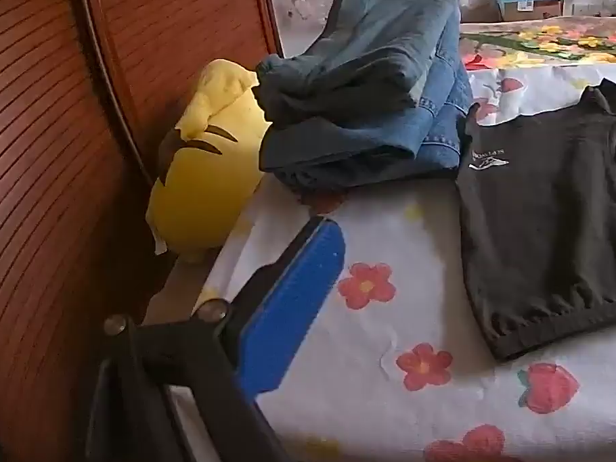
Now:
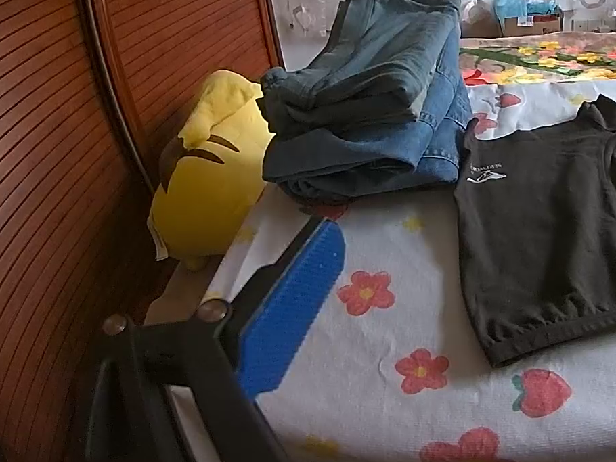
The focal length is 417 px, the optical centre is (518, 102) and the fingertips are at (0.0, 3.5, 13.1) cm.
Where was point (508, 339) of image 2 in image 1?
[513, 333]
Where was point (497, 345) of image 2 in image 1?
[501, 339]
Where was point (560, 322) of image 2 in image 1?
[567, 315]
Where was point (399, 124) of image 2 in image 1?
[397, 111]
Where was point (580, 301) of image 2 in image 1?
[587, 292]
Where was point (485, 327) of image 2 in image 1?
[488, 320]
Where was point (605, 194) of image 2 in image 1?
[610, 181]
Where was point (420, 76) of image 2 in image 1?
[419, 61]
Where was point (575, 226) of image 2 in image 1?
[580, 214]
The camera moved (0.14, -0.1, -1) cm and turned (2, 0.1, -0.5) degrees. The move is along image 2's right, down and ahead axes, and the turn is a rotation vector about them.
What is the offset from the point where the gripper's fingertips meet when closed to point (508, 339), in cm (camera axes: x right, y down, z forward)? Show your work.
Match in image 1: (513, 333)
Lens distortion: too large to triangulate
Depth by eye ~ 21.9 cm
Right of the camera ~ -0.6 cm
Down from the camera ~ 14.1 cm
Offset = (right, down, depth) - fingertips = (-0.6, 14.1, 21.9) - (0.0, 3.5, 13.1) = (-0.6, 10.6, 8.8) cm
Between the fingers? no
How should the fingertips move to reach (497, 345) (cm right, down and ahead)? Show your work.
Match in image 1: (501, 339)
Lens distortion: too large to triangulate
Depth by eye ~ 21.5 cm
Right of the camera ~ -1.3 cm
Down from the camera ~ 14.4 cm
Offset = (right, down, depth) - fingertips = (-1.3, 14.4, 21.5) - (0.0, 3.5, 13.1) = (-1.3, 10.9, 8.4) cm
Between the fingers? no
